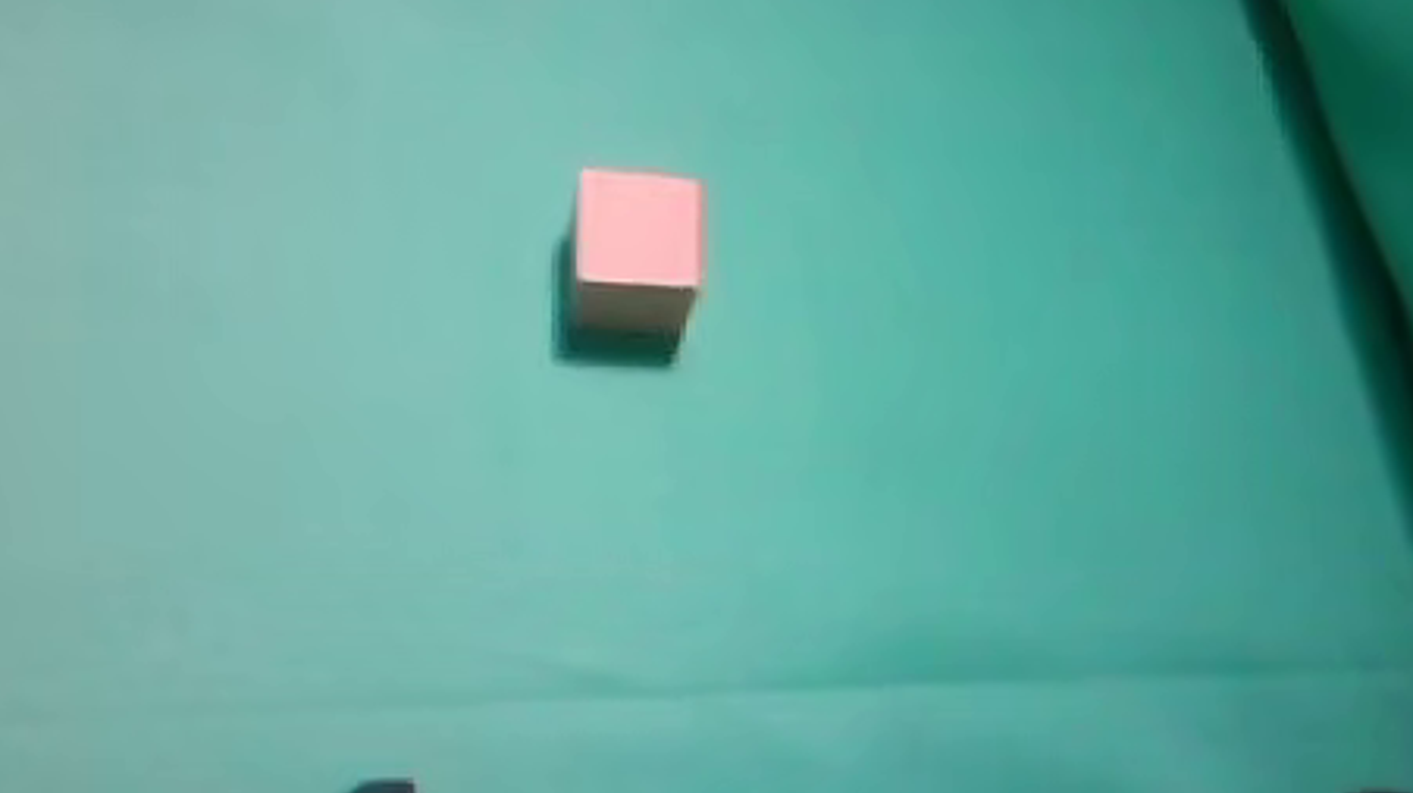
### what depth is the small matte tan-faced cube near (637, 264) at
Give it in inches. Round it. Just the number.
15

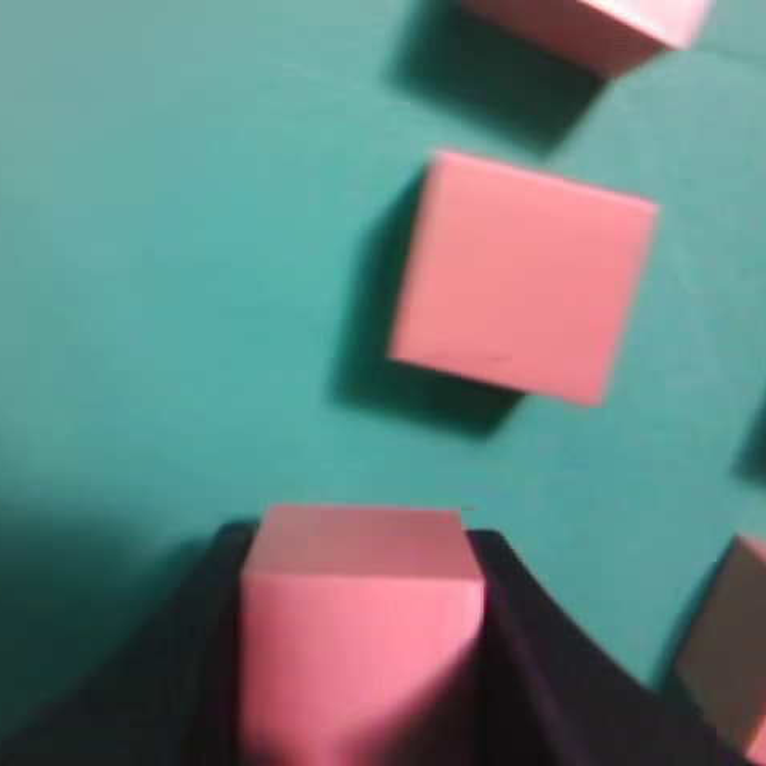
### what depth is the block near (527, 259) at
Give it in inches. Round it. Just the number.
5

